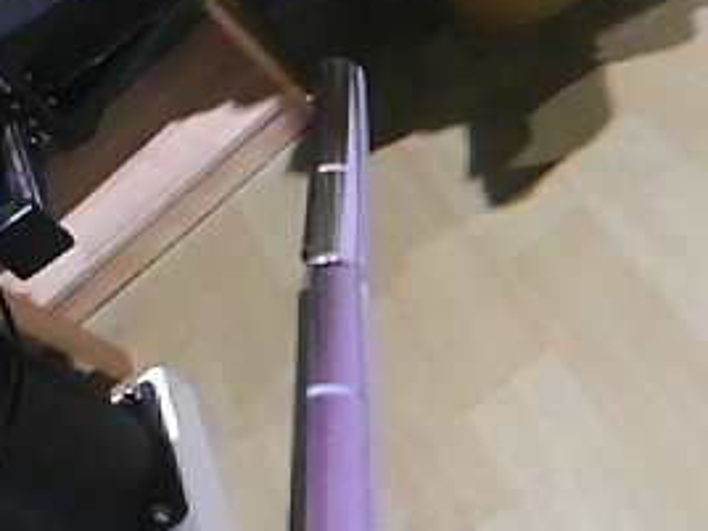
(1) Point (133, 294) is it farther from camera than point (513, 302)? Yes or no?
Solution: Yes.
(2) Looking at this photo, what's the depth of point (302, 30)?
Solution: Point (302, 30) sits about 205 centimetres away.
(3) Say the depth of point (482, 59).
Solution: Around 179 centimetres.
